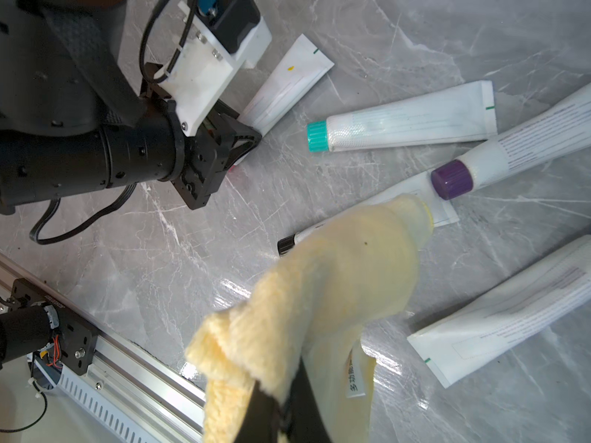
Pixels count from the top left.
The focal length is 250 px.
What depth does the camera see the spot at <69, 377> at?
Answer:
roughly 37.0 centimetres
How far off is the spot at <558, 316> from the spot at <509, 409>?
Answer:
roughly 9.0 centimetres
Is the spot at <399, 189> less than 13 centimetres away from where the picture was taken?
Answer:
no
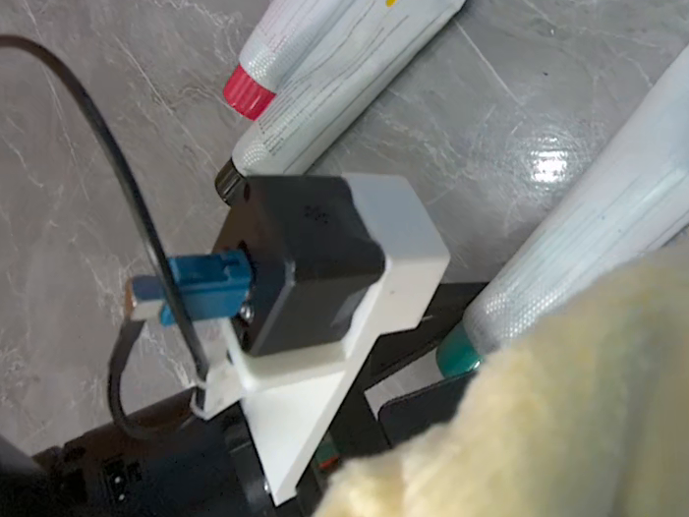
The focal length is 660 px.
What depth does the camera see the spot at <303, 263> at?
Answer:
roughly 16.2 centimetres
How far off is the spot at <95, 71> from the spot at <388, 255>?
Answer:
roughly 41.1 centimetres
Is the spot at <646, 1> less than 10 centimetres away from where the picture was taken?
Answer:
no
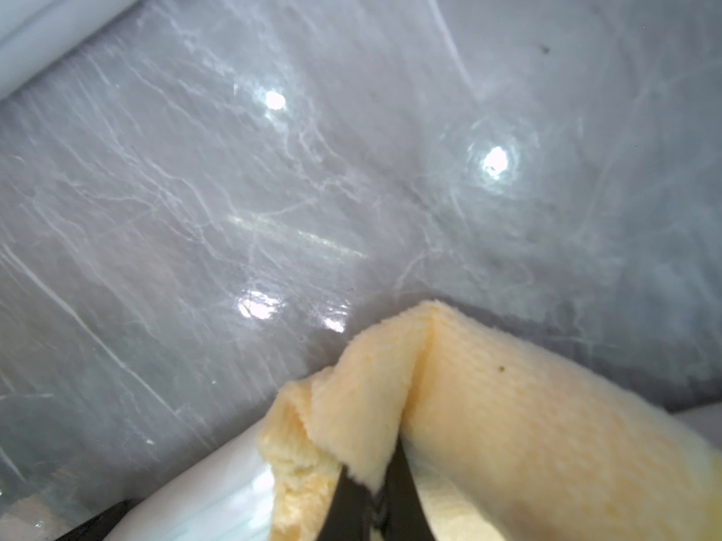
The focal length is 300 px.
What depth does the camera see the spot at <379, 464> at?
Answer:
roughly 7.1 centimetres
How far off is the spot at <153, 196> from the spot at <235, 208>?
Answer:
roughly 2.7 centimetres
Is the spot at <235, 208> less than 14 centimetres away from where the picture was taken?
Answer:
yes
